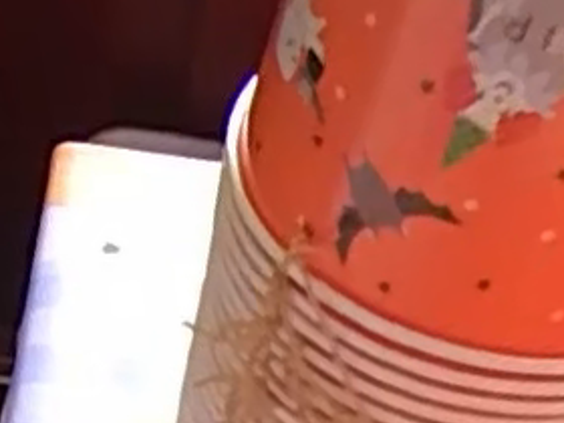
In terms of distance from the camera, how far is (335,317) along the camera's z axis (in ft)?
1.266

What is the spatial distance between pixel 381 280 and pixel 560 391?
0.209 ft

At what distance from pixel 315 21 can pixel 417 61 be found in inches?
1.55

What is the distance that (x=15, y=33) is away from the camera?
46.40 inches

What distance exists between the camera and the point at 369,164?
358mm

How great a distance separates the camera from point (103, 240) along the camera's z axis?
613 millimetres

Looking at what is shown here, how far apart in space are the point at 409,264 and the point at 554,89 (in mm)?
64

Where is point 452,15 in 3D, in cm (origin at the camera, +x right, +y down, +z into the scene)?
(4.0, -4.6, 32.8)

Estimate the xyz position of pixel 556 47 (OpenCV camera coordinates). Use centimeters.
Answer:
(6.3, -3.8, 32.2)

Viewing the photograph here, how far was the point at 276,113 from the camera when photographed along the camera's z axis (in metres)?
0.388

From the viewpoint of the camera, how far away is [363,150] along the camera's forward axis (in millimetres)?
357

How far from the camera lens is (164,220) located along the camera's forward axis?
0.626 m

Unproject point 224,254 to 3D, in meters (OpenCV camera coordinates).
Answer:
(-0.018, 0.014, 0.423)

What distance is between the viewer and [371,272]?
37.2cm

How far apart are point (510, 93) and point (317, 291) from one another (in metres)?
0.086

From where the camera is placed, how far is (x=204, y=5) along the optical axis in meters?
1.264
